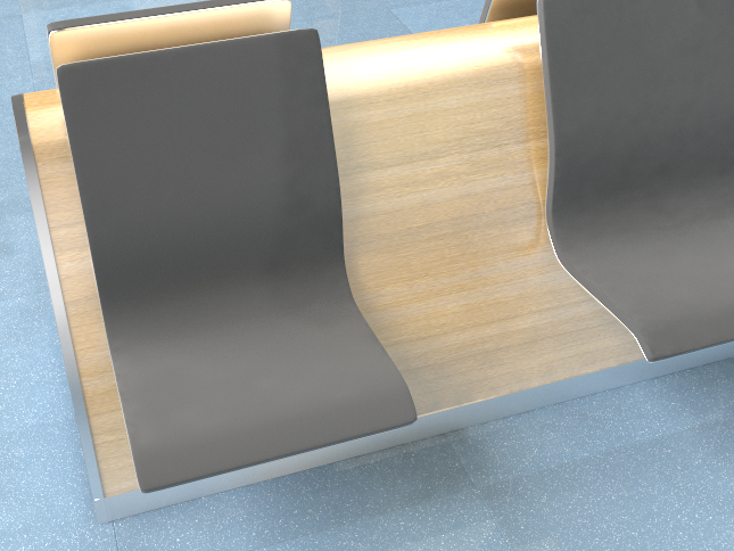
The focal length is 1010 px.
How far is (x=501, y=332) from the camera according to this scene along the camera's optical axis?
2270mm

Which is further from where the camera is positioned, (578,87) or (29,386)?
(29,386)

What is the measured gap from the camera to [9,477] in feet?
7.16

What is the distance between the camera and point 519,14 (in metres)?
2.30

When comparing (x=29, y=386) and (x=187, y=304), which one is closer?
(x=187, y=304)

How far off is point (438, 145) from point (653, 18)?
526mm

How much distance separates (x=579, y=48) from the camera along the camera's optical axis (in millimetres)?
2069

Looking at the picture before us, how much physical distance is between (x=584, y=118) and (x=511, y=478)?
777mm

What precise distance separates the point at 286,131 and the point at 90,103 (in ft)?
1.20

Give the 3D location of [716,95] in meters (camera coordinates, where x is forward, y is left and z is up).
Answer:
(2.20, -0.76, 0.39)

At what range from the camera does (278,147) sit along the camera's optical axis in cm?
192

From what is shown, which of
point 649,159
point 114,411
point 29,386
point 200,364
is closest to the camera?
point 200,364

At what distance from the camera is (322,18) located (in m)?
4.12

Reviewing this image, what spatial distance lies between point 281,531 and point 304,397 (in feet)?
1.37

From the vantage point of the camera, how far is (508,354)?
2290 millimetres

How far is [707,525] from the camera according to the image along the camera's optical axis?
2.10 metres

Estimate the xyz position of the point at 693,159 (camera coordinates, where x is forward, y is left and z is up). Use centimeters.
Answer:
(225, -72, 26)

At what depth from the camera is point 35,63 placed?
3794mm

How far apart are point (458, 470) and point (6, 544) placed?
0.94 metres

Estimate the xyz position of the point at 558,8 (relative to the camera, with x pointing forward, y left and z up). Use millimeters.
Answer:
(2032, -389, 543)

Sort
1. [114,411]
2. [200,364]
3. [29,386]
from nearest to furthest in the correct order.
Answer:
[200,364]
[114,411]
[29,386]

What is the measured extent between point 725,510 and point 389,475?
692mm
